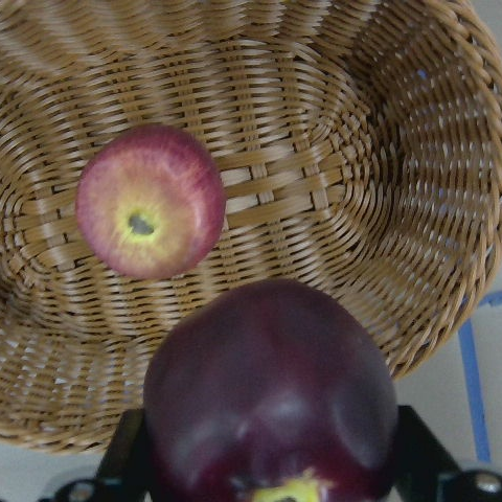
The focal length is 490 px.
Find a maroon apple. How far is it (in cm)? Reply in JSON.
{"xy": [271, 405], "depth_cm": 11.1}
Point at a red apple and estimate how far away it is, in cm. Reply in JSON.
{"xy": [150, 203], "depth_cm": 22.2}
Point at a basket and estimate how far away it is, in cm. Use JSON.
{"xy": [357, 122], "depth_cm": 28.4}
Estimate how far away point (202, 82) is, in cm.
27.6
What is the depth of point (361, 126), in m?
0.286
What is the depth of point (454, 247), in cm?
26.2
